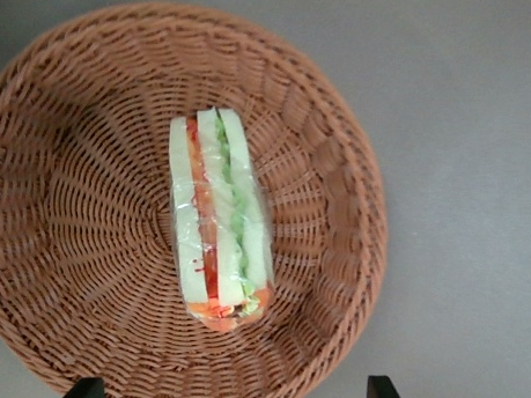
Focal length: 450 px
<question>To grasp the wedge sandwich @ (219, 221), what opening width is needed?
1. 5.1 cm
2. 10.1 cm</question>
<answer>1</answer>
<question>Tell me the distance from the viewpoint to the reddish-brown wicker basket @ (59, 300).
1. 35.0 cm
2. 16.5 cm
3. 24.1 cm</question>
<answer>1</answer>
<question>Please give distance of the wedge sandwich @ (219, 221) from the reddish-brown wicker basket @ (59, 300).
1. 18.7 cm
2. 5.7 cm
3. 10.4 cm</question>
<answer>1</answer>
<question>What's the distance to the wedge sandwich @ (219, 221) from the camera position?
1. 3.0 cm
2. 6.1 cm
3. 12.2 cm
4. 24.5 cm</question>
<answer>4</answer>
